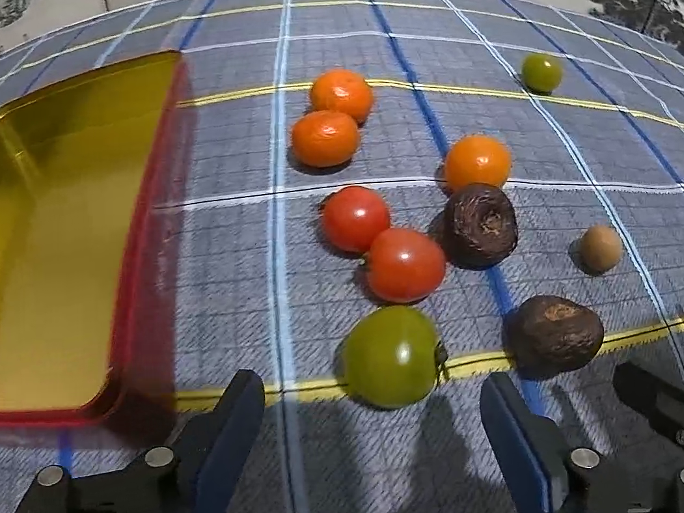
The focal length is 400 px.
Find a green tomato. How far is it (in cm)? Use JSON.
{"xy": [392, 352], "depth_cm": 13.2}
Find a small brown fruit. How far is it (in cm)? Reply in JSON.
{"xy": [555, 334], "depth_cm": 14.7}
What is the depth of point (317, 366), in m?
0.16
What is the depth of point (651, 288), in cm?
19.4
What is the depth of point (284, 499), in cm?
12.8
